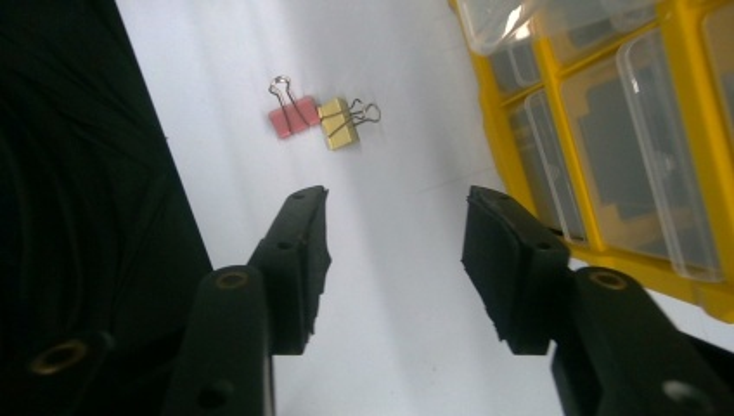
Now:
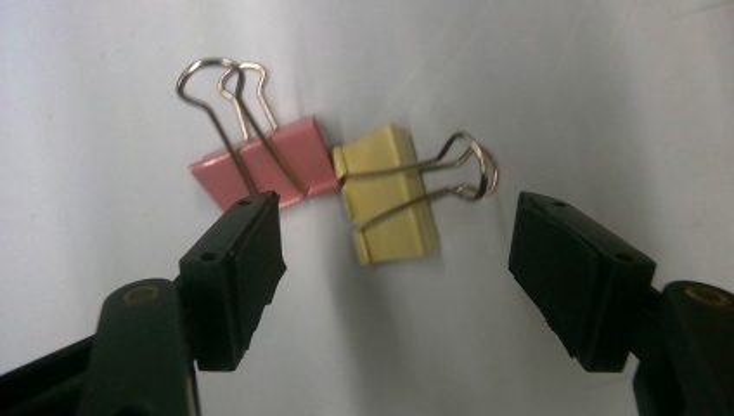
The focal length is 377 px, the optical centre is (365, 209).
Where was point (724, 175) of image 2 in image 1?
[462, 110]
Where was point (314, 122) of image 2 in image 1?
[310, 97]
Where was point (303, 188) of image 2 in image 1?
[307, 122]
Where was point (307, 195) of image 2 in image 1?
[309, 125]
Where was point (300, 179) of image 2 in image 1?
[306, 119]
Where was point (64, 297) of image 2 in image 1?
[215, 172]
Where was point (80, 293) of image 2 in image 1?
[221, 170]
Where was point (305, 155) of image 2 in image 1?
[308, 109]
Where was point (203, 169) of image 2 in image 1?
[273, 116]
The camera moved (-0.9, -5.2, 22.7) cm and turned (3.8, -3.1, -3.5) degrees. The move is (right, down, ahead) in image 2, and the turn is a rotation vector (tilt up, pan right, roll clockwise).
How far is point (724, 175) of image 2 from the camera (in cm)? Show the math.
Match in image 1: (462, 110)
Lens distortion: small
Without the rotation = (462, 110) rotated by (-3.8, 3.1, 3.5) degrees = (488, 142)
Disparity in x = 488 − 724 = -236 px
Pixels from centre = 488 − 365 = 123 px
Depth = (focal length × move right − pixels from centre × move ahead) / disparity = (377 × (-0.9) − 123 × 22.7) / (-236) = (-339.3 − 2792.1) / (-236) = -3131.4 / (-236) = 13.3 cm
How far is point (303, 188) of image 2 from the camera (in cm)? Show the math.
Match in image 1: (307, 122)
Lens distortion: small
Without the rotation = (307, 122) rotated by (-3.8, 3.1, 3.5) degrees = (333, 146)
Disparity in y = 146 − 188 = -42 px
Pixels from centre = 146 − 209 = -63 px
Depth = (focal length × move down − pixels from centre × move ahead) / disparity = (377 × (-5.2) − (-63) × 22.7) / (-42) = (-1960.4 − (-1430.1)) / (-42) = -530.3 / (-42) = 12.6 cm
